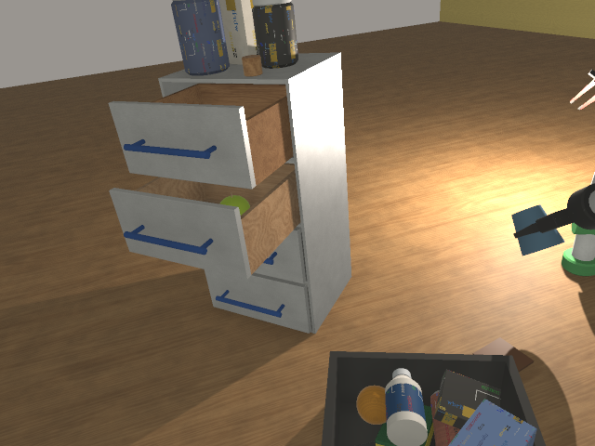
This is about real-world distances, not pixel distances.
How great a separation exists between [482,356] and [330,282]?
0.38 meters

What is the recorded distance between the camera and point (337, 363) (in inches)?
30.83

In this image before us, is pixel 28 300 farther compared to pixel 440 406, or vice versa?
pixel 28 300

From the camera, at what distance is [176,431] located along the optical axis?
818 mm

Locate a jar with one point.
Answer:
(275, 32)

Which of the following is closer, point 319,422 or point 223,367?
point 319,422

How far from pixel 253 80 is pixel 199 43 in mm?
132

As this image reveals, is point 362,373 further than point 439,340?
No

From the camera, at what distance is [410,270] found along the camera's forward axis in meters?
1.17

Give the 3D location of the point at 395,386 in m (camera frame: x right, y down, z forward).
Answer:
(0.150, 0.250, 0.693)

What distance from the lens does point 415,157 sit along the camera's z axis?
1.81 m

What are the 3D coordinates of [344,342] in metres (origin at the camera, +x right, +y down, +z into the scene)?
(0.101, 0.256, 0.968)

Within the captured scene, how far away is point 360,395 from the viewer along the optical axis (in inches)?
29.10

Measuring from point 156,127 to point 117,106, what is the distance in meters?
0.08

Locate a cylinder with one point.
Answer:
(252, 65)

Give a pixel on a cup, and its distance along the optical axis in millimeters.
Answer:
(537,238), 926 millimeters

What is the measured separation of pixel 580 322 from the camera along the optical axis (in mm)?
950

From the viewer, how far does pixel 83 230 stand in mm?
1543

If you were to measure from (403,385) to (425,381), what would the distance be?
109 millimetres

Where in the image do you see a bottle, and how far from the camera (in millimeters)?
[404,411], 644 millimeters

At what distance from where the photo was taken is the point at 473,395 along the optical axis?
0.68m
